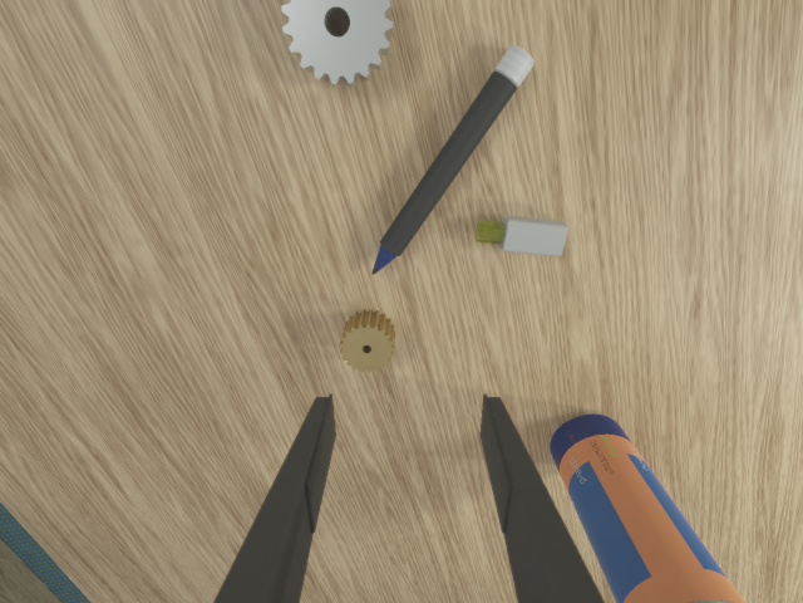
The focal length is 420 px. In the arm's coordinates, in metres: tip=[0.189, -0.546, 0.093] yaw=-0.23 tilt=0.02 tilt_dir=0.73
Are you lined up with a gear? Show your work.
Gear: pixel (368, 341)
Where the gripper would land: (405, 278)
Gap right in the picture ≈ -0.023 m
Gap up in the picture ≈ -0.031 m
Picture right, in the arm's axes = (cos(yaw), sin(yaw)) = (cos(-0.23), sin(-0.23)) = (0.974, -0.228)
Picture up, in the arm's axes = (-sin(yaw), cos(yaw)) = (0.228, 0.974)
Move = gap right × picture right + gap up × picture up = -0.023 × (0.974, -0.228) + (-0.031) × (0.228, 0.974) = (-0.029, -0.025) m
Goal = tip + move = (0.189, -0.546) + (-0.029, -0.025) = (0.160, -0.571) m
Length of the move = √((-0.029)² + (-0.025)²) = 0.038 m
Lined up (within 0.02 m)? 0.038 ≥ 0.02, so no
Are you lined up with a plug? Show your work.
Plug: pixel (523, 235)
Where the gripper would land: (405, 278)
Gap right in the picture ≈ 0.067 m
Gap up in the picture ≈ 0.030 m
Picture right, in the arm's axes = (cos(yaw), sin(yaw)) = (cos(-0.23), sin(-0.23)) = (0.974, -0.228)
Picture up, in the arm's axes = (-sin(yaw), cos(yaw)) = (0.228, 0.974)
Move = gap right × picture right + gap up × picture up = 0.067 × (0.974, -0.228) + 0.030 × (0.228, 0.974) = (0.072, 0.014) m
Goal = tip + move = (0.189, -0.546) + (0.072, 0.014) = (0.261, -0.532) m
Length of the move = √(0.072² + 0.014²) = 0.073 m
Lined up (within 0.02 m)? 0.073 ≥ 0.02, so no
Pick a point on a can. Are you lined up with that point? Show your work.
Can: pixel (634, 519)
Where the gripper would land: (405, 278)
Gap right in the picture ≈ 0.120 m
Gap up in the picture ≈ -0.103 m
Picture right, in the arm's axes = (cos(yaw), sin(yaw)) = (cos(-0.23), sin(-0.23)) = (0.974, -0.228)
Picture up, in the arm's axes = (-sin(yaw), cos(yaw)) = (0.228, 0.974)
Move = gap right × picture right + gap up × picture up = 0.120 × (0.974, -0.228) + (-0.103) × (0.228, 0.974) = (0.093, -0.128) m
Goal = tip + move = (0.189, -0.546) + (0.093, -0.128) = (0.282, -0.674) m
Length of the move = √(0.093² + (-0.128)²) = 0.158 m
Lined up (within 0.02 m)? 0.158 ≥ 0.02, so no
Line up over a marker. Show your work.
Marker: pixel (454, 153)
Where the gripper would land: (405, 278)
Gap right in the picture ≈ 0.026 m
Gap up in the picture ≈ 0.074 m
Picture right, in the arm's axes = (cos(yaw), sin(yaw)) = (cos(-0.23), sin(-0.23)) = (0.974, -0.228)
Picture up, in the arm's axes = (-sin(yaw), cos(yaw)) = (0.228, 0.974)
Move = gap right × picture right + gap up × picture up = 0.026 × (0.974, -0.228) + 0.074 × (0.228, 0.974) = (0.042, 0.066) m
Goal = tip + move = (0.189, -0.546) + (0.042, 0.066) = (0.231, -0.480) m
Length of the move = √(0.042² + 0.066²) = 0.078 m
Lined up already (within 0.02 m)? 0.078 ≥ 0.02, so no
